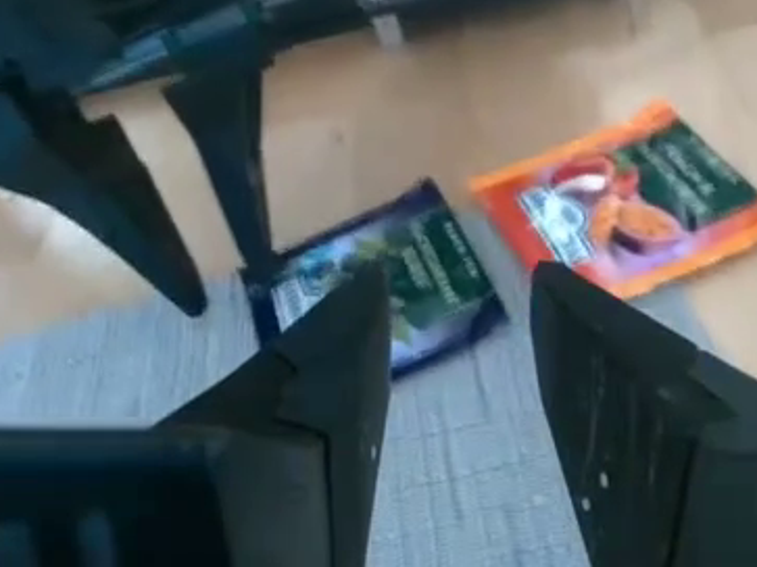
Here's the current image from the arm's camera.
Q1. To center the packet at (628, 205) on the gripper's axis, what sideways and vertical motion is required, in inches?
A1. 2.4 inches to the right, 0.9 inches down

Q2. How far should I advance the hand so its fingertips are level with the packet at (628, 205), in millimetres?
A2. about 105 millimetres

